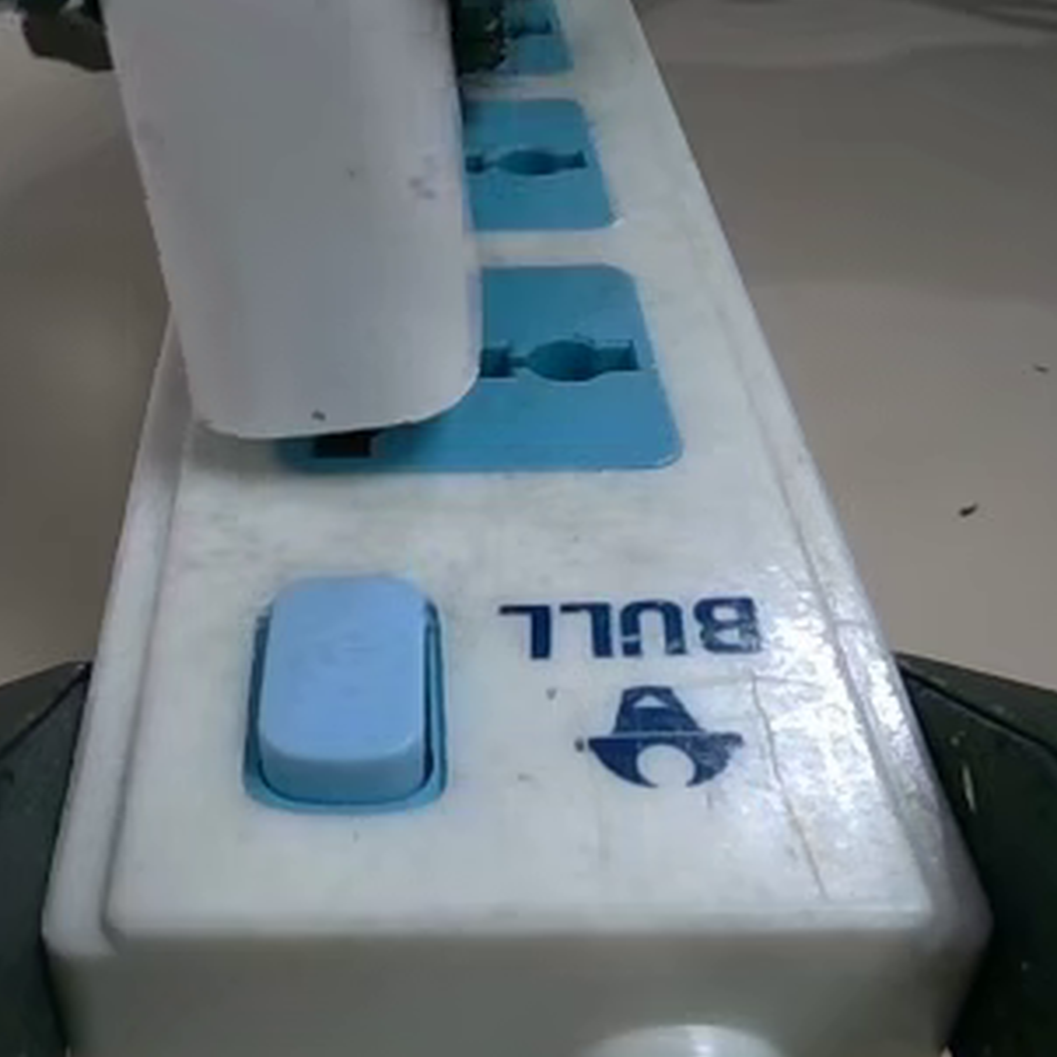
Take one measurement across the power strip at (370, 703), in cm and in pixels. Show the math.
True span ~ 6.1 cm
Edge pixels: (65, 824), (830, 522)
Span in pixels = sqrt((830 - 65)**2 + (824 - 522)**2) = 822 px
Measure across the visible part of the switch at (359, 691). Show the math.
True span ~ 1.1 cm
Edge pixels: (257, 691), (432, 691)
Span in pixels = 432 - 257 = 175 px
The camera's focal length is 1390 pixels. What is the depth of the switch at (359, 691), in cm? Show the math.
Distance = focal length * true span / span in pixels = 1390 * 1.1 / 175 = 8.7 cm
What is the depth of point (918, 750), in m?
0.088
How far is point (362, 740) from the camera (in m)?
0.087
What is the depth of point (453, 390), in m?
0.108
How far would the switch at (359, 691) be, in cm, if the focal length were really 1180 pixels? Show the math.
Distance = focal length * true span / span in pixels = 1180 * 1.1 / 175 = 7.4 cm
